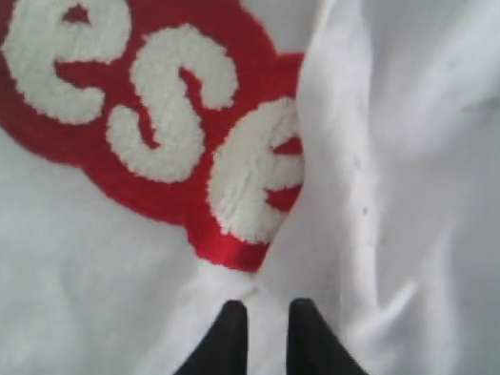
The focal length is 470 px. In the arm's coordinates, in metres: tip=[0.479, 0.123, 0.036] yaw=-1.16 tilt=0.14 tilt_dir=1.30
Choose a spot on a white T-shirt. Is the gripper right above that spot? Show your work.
White T-shirt: pixel (429, 234)
Where the gripper would land: (278, 288)
Gap right in the image ≈ 0.045 m
Gap up in the image ≈ 0.020 m
Image right, in the arm's axes = (cos(yaw), sin(yaw)) = (cos(-1.16), sin(-1.16)) = (0.399, -0.917)
Image up, in the arm's axes = (-sin(yaw), cos(yaw)) = (0.917, 0.399)
Move = gap right × image right + gap up × image up = 0.045 × (0.399, -0.917) + 0.020 × (0.917, 0.399) = (0.036, -0.033) m
Target = tip + move = (0.479, 0.123) + (0.036, -0.033) = (0.515, 0.090) m
Length of the move = √(0.036² + (-0.033)²) = 0.049 m
Lined up (within 0.02 m)? 0.049 ≥ 0.02, so no
